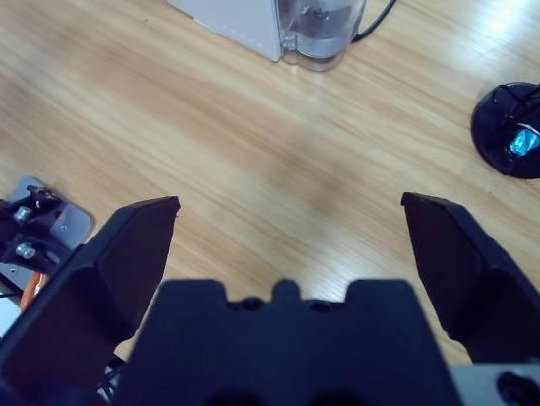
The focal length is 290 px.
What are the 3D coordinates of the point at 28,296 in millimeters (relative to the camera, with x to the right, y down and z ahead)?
(-264, 102, 326)

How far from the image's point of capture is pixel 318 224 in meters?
0.321

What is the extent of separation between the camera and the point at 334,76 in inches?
13.72

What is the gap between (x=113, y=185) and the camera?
1.168ft

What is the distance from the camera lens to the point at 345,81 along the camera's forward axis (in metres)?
0.346

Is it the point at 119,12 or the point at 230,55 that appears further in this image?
the point at 119,12

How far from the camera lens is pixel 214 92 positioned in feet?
1.188

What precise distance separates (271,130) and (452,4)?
268 millimetres

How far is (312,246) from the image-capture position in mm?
317

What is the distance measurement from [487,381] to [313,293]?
0.274 metres

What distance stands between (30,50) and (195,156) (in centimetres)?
27.8

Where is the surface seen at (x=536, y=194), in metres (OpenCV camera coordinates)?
(0.289, -0.009, 0.299)

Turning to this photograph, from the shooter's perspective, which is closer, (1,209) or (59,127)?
(1,209)

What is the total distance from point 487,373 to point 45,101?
1.618ft

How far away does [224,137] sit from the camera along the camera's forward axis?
351 millimetres

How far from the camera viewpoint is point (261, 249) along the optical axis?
32.3 cm

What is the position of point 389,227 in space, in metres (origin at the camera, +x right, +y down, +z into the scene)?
(0.130, 0.026, 0.312)

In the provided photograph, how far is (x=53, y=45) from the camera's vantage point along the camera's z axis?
39.9cm

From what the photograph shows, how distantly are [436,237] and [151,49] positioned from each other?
1.332 ft

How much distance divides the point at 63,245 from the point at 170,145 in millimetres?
165

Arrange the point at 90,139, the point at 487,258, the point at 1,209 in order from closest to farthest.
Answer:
the point at 487,258, the point at 1,209, the point at 90,139

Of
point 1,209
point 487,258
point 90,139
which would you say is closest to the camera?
point 487,258
